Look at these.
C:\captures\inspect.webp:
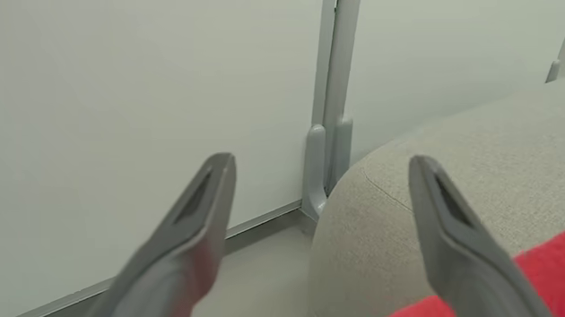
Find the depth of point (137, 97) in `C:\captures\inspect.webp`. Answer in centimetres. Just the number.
57.1
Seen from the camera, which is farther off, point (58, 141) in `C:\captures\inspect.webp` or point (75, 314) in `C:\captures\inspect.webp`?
point (75, 314) in `C:\captures\inspect.webp`
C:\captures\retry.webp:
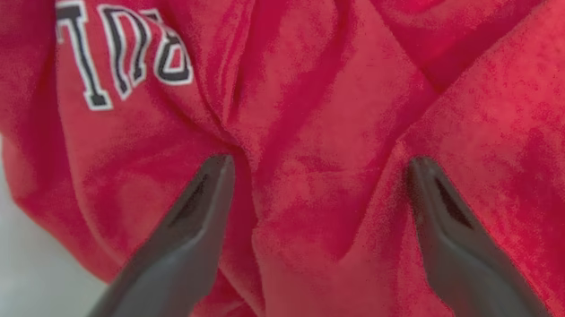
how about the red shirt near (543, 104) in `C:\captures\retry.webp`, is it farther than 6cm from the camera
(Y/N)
Y.
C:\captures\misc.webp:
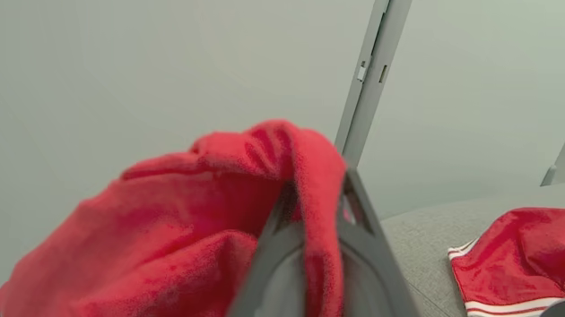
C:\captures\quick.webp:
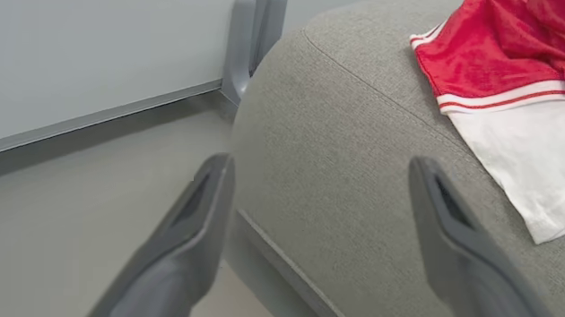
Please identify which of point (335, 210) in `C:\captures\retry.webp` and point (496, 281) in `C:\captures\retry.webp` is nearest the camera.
point (496, 281) in `C:\captures\retry.webp`
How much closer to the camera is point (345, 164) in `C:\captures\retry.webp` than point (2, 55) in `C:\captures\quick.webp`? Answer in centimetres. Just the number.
39.2
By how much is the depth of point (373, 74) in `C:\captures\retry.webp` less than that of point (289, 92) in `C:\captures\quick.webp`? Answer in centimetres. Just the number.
30.7
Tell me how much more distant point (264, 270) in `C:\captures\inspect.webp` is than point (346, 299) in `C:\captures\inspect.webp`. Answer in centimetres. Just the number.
29.2
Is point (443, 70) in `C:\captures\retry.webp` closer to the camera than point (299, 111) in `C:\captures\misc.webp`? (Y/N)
Y.
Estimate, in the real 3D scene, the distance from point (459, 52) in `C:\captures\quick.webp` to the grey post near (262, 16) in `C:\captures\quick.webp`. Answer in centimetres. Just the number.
44.6
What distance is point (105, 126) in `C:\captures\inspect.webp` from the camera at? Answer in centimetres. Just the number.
56.4
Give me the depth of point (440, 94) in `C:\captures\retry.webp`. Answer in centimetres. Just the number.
10.0
